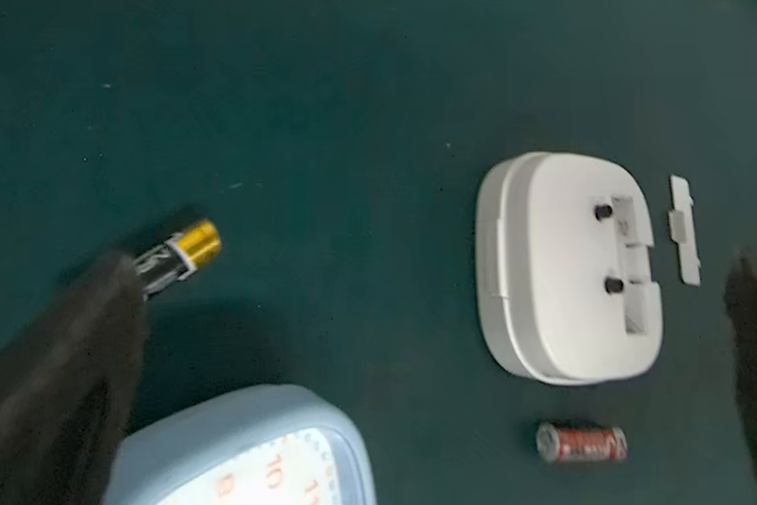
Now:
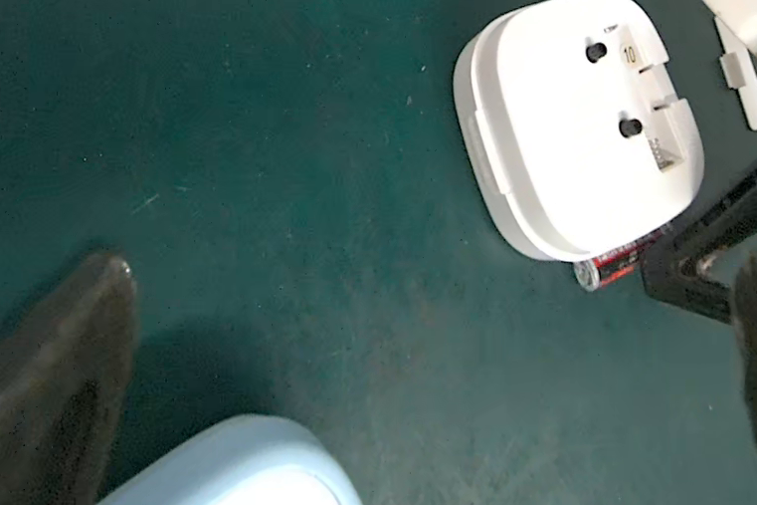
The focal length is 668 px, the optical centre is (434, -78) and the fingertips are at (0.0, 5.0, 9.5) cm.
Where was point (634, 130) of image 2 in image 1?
[615, 289]
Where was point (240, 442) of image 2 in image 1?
[279, 403]
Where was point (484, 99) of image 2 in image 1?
[509, 213]
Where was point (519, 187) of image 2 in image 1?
[517, 297]
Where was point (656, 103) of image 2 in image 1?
[635, 277]
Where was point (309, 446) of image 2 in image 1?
[338, 417]
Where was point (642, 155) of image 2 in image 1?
[616, 313]
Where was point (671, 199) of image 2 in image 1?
[631, 361]
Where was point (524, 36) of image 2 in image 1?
[553, 176]
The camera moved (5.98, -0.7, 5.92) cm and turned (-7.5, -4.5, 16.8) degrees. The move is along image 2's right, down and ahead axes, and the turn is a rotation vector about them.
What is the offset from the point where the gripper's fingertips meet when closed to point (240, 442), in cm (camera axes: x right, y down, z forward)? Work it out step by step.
In image 1: (279, 403)
Lens distortion: small
Without the rotation = (279, 403) rotated by (7.5, 4.5, -16.8) degrees = (463, 293)
Shift in x = 463 − 240 = 223 px
Pixels from centre = 463 − 434 = 29 px
Depth = (focal length × move right − pixels from centre × move ahead) ÷ shift = (668 × 5.98 − 29 × 5.92) ÷ 223 = (3994.64 − 171.68) ÷ 223 = 3822.96 ÷ 223 = 17.1 cm
Right of the camera ≈ -5.0 cm
Down from the camera ≈ 12.5 cm
From the fingertips = (right, down, depth) − fingertips = (-5.0, 12.5, 17.1) − (0.0, 5.0, 9.5) = (-5.0, 7.5, 7.6) cm
If I closed now, would that point be between the fingertips? no
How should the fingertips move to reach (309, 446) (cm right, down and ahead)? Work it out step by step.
In image 1: (338, 417)
Lens distortion: small
Without the rotation = (338, 417) rotated by (7.5, 4.5, -16.8) degrees = (519, 292)
Shift in x = 519 − 309 = 210 px
Pixels from centre = 519 − 434 = 85 px
Depth = (focal length × move right − pixels from centre × move ahead) ÷ shift = (668 × 5.98 − 85 × 5.92) ÷ 210 = (3994.64 − 503.2) ÷ 210 = 3491.44 ÷ 210 = 16.6 cm
Right of the camera ≈ -3.1 cm
Down from the camera ≈ 12.2 cm
From the fingertips = (right, down, depth) − fingertips = (-3.1, 12.2, 16.6) − (0.0, 5.0, 9.5) = (-3.1, 7.2, 7.1) cm
If I closed now, would that point be between the fingertips? no
